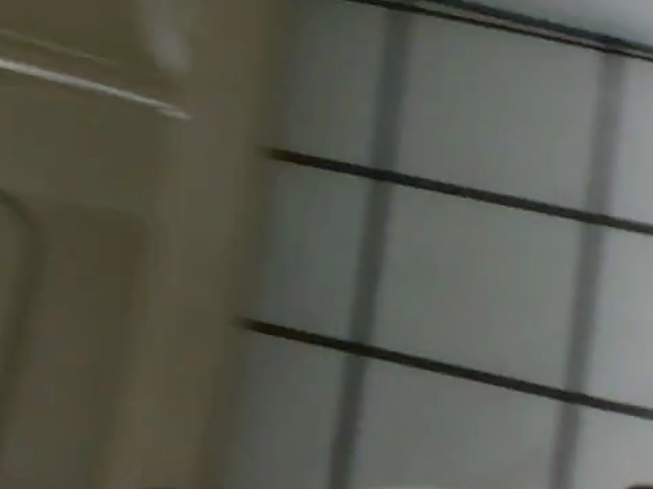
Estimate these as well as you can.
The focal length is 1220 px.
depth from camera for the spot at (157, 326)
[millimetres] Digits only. 262
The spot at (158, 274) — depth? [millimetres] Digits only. 263
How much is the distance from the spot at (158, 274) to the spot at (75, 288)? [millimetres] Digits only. 20
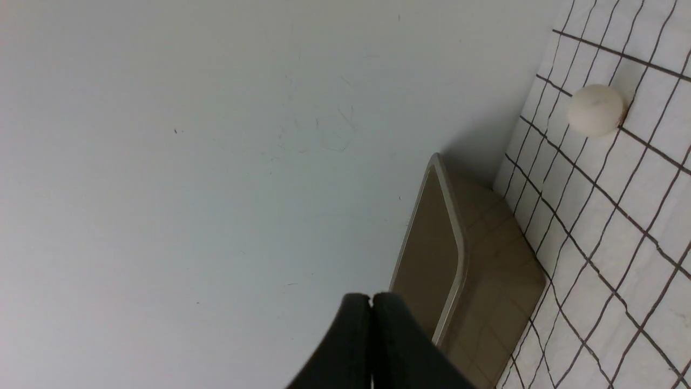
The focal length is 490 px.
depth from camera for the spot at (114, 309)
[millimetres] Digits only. 724
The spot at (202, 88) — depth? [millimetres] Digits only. 562
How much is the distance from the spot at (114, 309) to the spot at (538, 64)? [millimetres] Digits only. 663
